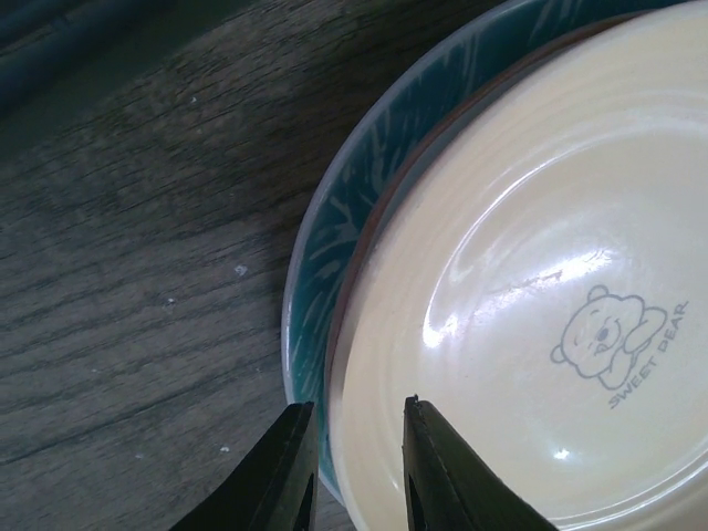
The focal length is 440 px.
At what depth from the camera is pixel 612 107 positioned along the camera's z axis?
9.9 cm

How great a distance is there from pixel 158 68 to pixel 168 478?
14.4 cm

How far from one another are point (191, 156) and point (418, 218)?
7.5 cm

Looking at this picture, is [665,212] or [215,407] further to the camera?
[215,407]

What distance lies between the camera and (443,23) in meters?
0.129

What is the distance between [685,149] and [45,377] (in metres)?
0.205

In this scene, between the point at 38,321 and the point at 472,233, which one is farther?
the point at 38,321

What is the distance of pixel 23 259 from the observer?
0.423ft

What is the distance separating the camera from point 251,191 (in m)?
0.135

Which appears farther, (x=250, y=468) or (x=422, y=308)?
(x=422, y=308)

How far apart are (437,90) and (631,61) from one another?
0.136ft

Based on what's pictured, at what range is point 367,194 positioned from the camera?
0.119m

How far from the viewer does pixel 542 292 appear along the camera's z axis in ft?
0.425

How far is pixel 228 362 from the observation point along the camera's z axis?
153mm

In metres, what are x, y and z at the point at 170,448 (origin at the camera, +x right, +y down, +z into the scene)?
(-0.070, 0.067, 0.160)

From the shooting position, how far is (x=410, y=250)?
99 millimetres

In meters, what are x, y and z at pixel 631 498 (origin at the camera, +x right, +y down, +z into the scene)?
(0.104, 0.087, 0.164)
